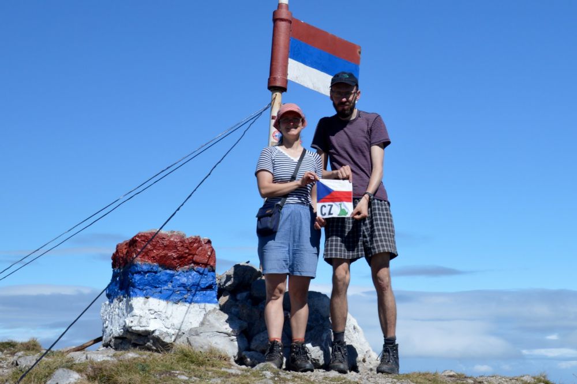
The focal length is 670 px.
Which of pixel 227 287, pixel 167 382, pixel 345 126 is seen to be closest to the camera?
pixel 167 382

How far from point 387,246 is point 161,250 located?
279 cm

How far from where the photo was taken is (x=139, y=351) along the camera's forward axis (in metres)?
7.41

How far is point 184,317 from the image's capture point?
7828 millimetres

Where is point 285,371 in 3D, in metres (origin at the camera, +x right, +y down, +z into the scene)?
(-0.03, 1.77, 6.58)

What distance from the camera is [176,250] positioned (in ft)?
26.2

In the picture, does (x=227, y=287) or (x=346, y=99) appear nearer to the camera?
(x=346, y=99)

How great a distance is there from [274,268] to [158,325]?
1.97 meters

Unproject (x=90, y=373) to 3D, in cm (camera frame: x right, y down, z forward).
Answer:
(-185, 169, 622)

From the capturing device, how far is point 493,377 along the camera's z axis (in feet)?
24.1

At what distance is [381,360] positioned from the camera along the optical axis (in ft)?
22.7

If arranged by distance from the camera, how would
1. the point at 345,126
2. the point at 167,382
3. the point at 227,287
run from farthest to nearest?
1. the point at 227,287
2. the point at 345,126
3. the point at 167,382

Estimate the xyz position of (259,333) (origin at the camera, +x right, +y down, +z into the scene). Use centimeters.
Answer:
(-34, 163, 766)

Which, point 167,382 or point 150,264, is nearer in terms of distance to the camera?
point 167,382

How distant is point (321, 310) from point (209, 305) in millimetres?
1345

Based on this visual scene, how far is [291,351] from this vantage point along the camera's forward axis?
666 cm

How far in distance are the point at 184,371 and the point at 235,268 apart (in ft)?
7.10

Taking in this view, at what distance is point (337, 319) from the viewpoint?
6773mm

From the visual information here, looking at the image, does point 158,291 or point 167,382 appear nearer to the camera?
point 167,382

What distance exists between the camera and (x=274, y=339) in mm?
6652

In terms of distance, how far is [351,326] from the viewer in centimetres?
812

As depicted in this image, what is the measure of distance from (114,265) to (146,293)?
3.10ft

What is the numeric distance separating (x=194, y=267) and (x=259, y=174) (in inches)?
78.5
